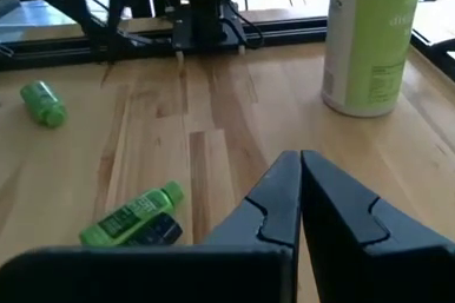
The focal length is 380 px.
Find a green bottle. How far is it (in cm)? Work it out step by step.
Pixel: (46, 109)
Opposite edges: (32, 114), (55, 95)
Apparent size = sqrt((55 - 32)^2 + (114 - 95)^2) = 30 px
Physical size: about 3.8 cm
Distance = focal length * physical size / apparent size = 380 * 3.8 / 30 = 48.1 cm
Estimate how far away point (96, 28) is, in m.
0.601
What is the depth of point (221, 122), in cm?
50.3
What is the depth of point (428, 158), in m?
0.444
